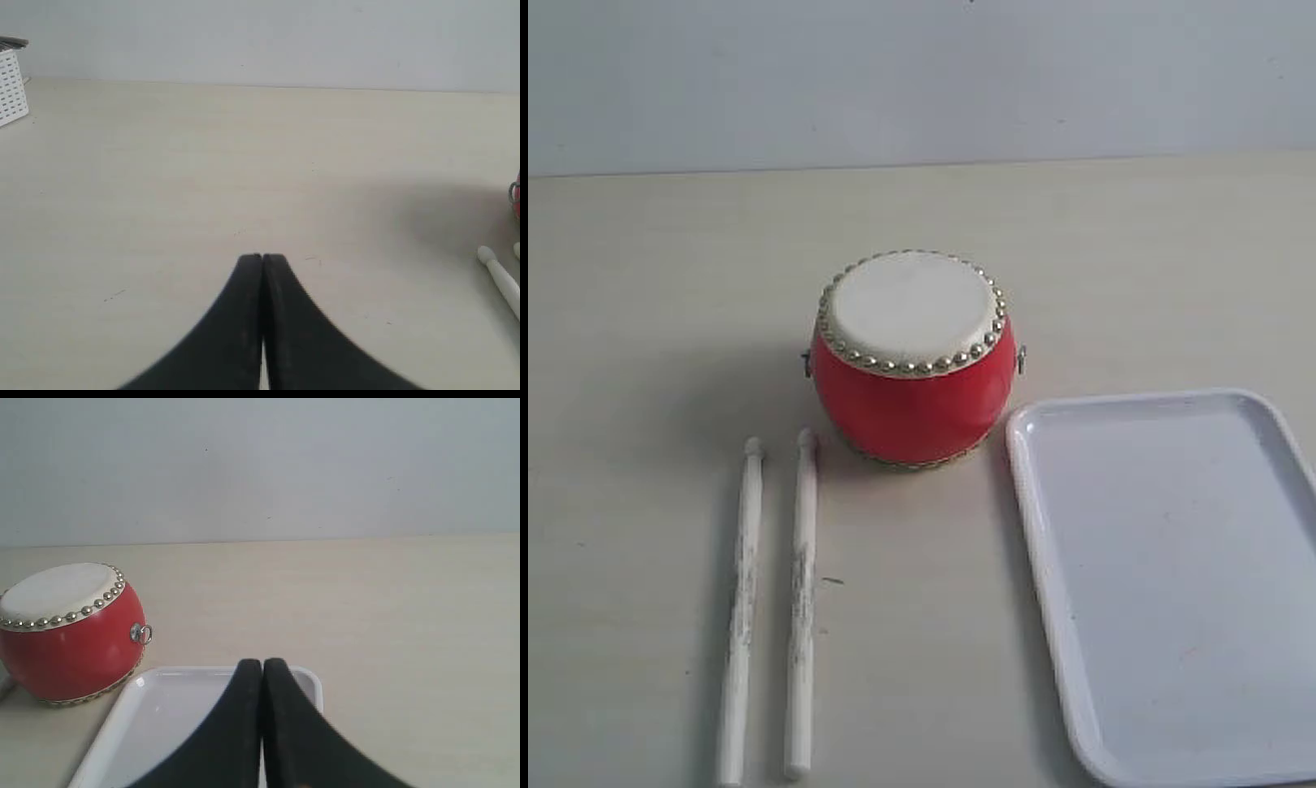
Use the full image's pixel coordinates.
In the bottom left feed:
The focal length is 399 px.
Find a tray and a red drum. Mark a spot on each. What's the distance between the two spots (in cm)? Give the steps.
Tray: pixel (139, 722), depth ≈ 36.1 cm
Red drum: pixel (70, 633), depth ≈ 34.9 cm
Gap in the image plane ≈ 9.9 cm
Depth gap = 36.1 − 34.9 = 1.2 cm
Distance = √(gap in the image plane² + depth gap²) = √(9.9² + 1.2²) = 10.0 cm
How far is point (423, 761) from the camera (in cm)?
29.7
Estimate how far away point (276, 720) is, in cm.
8.3
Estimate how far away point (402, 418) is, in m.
0.549
